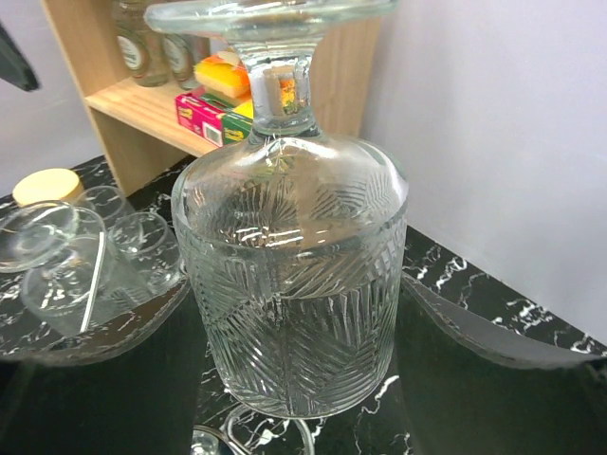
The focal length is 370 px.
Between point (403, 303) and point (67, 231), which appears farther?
point (67, 231)

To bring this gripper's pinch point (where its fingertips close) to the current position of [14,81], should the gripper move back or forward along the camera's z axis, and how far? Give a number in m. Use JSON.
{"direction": "forward", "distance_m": 0.047}

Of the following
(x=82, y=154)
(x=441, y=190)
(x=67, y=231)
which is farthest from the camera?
(x=82, y=154)

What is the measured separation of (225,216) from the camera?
8.5 centimetres

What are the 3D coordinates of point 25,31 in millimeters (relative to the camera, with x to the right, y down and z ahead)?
(-494, -350, 645)

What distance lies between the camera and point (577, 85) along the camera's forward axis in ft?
1.381

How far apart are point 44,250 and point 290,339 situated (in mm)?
193

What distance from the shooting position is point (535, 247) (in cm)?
56.7

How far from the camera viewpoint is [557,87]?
43.5 cm

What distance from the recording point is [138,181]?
0.747 m

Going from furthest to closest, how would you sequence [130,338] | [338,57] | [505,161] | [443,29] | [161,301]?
[505,161]
[443,29]
[338,57]
[161,301]
[130,338]

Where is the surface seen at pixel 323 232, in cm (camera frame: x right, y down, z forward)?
(0.4, 0.0, 8.3)

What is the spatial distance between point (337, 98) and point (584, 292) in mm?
468

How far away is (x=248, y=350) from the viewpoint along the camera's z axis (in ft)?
0.333

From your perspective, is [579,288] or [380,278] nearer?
[380,278]

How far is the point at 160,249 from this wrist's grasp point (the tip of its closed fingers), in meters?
0.342

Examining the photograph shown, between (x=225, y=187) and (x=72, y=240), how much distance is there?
0.614 ft

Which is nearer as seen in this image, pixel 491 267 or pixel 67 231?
pixel 67 231

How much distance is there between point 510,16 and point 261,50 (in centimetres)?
48.0

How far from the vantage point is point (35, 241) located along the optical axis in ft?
0.729

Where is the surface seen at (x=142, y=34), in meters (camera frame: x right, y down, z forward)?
(-0.245, -0.294, 0.548)

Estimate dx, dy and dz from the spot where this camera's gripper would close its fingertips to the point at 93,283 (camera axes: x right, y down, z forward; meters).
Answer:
(-0.141, 0.016, 0.097)

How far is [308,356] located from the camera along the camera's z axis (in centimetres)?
10.1

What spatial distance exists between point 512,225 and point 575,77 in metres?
0.227

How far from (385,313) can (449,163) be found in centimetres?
54.9

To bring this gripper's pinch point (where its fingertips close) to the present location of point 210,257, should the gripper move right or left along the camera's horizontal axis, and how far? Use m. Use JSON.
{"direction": "left", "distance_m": 0.021}

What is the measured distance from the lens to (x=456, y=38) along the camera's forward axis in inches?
18.90
